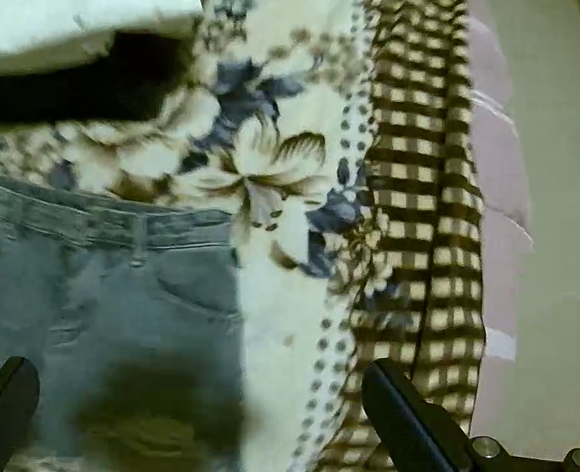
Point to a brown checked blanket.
417,222
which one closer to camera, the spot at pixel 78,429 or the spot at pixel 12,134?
the spot at pixel 78,429
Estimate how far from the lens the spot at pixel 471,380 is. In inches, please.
approx. 13.0 inches
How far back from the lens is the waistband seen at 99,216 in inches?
approx. 13.4 inches
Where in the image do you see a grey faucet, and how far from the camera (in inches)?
not in the image
